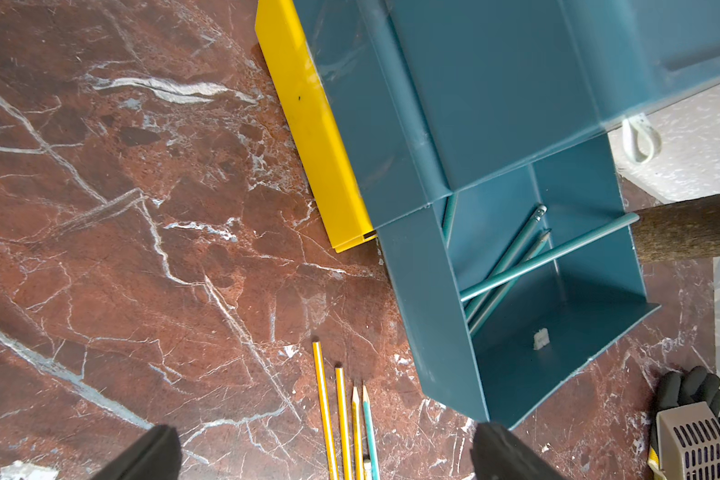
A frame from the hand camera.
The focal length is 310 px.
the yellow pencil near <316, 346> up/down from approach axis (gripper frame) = Down by 9.6 cm.
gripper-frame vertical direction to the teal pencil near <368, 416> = Down.
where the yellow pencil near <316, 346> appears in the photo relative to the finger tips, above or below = Above.
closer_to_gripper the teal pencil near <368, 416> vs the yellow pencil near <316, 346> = The yellow pencil.
